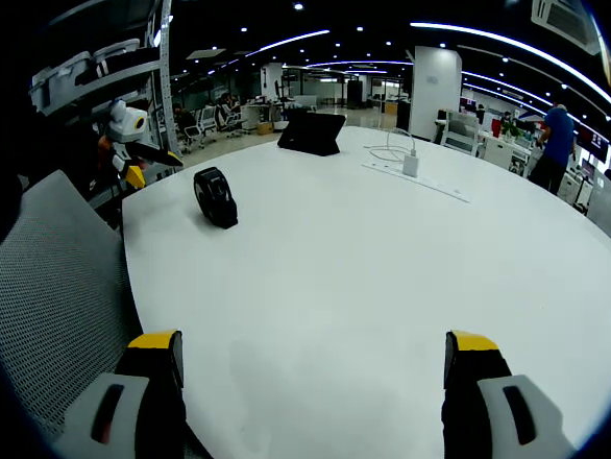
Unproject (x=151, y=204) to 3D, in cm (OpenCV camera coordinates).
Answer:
(-37.4, -6.0, 44.3)

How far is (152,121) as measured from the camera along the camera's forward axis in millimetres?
1194

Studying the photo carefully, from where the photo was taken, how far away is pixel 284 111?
4830mm

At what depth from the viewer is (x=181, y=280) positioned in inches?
9.88

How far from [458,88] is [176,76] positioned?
7.568 meters

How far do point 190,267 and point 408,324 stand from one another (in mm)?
275

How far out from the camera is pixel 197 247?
0.305m

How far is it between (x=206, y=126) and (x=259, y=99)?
173.4 centimetres

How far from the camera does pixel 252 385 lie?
15.0 cm

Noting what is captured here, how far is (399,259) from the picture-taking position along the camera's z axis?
0.273m

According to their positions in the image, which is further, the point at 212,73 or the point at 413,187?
the point at 212,73

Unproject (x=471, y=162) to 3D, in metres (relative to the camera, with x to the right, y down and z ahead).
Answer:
(0.683, -0.278, 0.693)

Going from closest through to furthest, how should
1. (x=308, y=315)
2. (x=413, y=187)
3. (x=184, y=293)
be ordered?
(x=308, y=315)
(x=184, y=293)
(x=413, y=187)

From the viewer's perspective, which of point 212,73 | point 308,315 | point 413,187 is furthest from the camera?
point 212,73

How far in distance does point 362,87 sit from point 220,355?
22.675 feet

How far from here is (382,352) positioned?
0.172 meters

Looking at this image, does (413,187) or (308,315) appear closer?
(308,315)

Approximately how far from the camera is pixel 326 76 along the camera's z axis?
5465mm

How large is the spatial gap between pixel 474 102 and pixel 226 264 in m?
6.947

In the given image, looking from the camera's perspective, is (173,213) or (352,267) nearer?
(352,267)

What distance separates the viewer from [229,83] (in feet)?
17.563

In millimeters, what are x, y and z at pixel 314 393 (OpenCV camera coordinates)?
(7, 133, 144)

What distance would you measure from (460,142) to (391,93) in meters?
4.016
